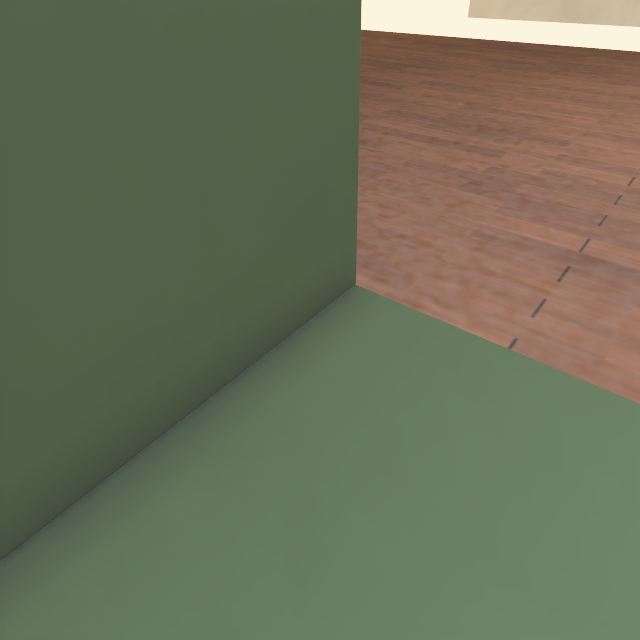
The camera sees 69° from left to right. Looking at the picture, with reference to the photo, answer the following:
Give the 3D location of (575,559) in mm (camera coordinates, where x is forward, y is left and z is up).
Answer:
(225, -123, -115)

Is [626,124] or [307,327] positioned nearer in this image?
[307,327]

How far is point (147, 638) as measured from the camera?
8.06 inches

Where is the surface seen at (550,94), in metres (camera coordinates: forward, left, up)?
(2.520, -1.243, 1.216)

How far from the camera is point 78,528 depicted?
245 mm

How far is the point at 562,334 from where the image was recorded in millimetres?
1020

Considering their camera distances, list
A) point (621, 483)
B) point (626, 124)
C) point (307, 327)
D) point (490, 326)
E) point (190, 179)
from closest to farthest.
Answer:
point (190, 179) → point (621, 483) → point (307, 327) → point (490, 326) → point (626, 124)

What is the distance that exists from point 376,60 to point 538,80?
3.817 feet

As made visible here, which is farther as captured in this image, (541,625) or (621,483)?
(621,483)

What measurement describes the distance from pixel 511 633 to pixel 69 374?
230 millimetres

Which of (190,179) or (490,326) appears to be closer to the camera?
(190,179)

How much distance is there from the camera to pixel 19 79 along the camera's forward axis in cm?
16.2

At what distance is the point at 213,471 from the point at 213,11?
9.17 inches

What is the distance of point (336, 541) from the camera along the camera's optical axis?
0.771ft

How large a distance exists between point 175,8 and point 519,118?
2.400m

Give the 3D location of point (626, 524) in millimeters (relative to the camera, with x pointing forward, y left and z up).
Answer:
(237, -155, -104)

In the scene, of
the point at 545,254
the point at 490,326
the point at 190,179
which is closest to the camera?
the point at 190,179

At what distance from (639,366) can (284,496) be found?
3.121 ft

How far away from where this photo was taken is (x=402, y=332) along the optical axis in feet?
1.173

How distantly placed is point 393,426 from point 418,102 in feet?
8.381

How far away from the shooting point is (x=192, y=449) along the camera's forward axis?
0.281 m

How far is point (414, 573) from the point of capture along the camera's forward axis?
222 mm

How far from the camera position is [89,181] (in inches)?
7.66
